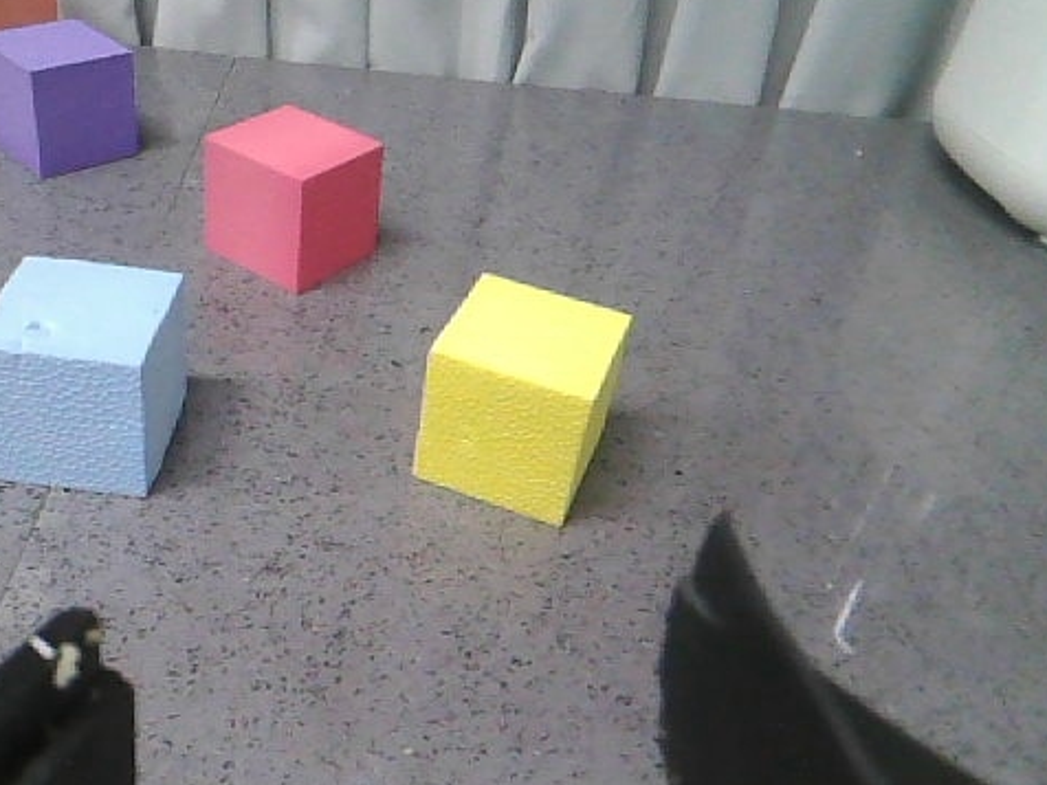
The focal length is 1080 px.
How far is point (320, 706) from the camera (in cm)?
32.5
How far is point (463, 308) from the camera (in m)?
0.400
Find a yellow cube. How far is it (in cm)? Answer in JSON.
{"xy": [528, 361], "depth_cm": 37.5}
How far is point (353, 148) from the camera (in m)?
0.508
